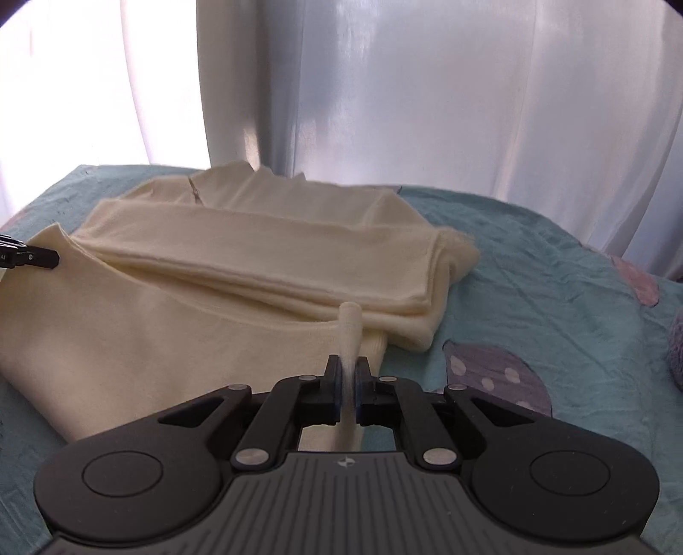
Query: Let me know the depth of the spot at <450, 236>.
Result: That's 25.0 cm.
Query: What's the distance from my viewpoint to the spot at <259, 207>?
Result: 34.5 cm, roughly.
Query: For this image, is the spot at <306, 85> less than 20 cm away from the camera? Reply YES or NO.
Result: NO
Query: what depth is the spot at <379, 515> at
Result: That's 4.2 cm.
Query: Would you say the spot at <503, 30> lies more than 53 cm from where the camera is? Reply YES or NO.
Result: NO
